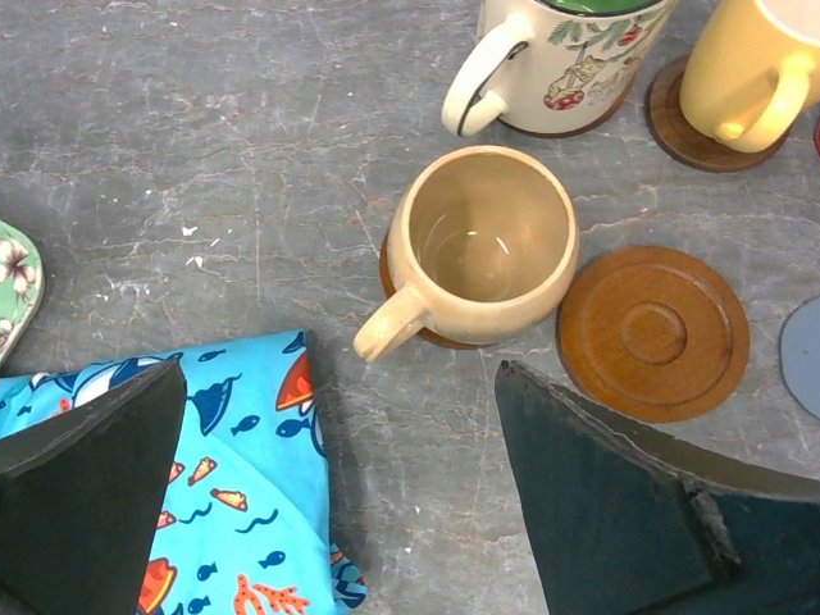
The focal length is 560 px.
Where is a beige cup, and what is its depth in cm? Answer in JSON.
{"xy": [481, 249], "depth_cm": 35.4}
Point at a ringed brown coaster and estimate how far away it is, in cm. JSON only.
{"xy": [654, 336], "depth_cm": 33.7}
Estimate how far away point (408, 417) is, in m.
0.350
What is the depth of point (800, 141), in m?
0.359
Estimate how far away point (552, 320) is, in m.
0.353
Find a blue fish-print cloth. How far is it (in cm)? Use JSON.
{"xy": [244, 560], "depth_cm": 29.9}
